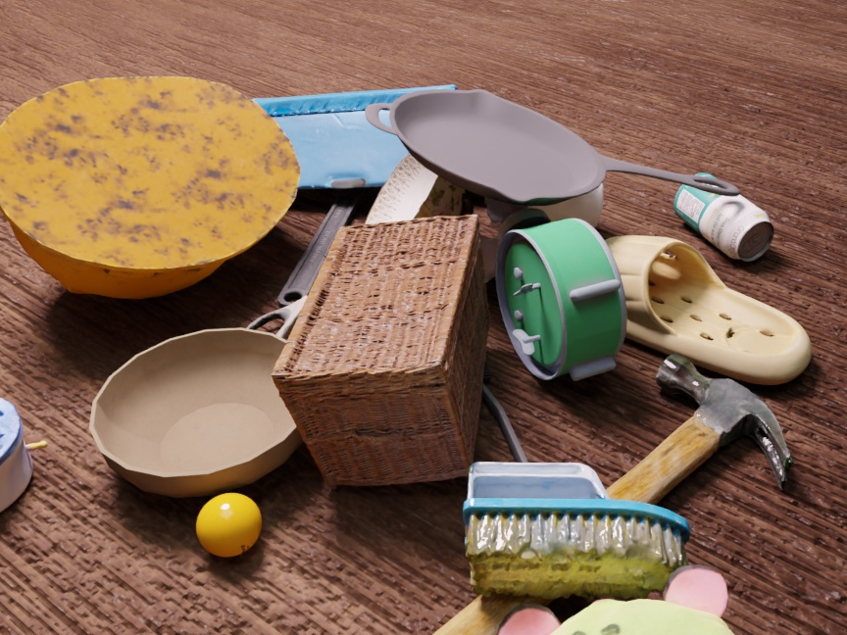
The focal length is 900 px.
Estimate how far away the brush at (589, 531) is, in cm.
54.4
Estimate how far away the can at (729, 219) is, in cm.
89.6
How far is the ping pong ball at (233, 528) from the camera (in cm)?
58.0
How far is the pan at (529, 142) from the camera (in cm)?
80.7
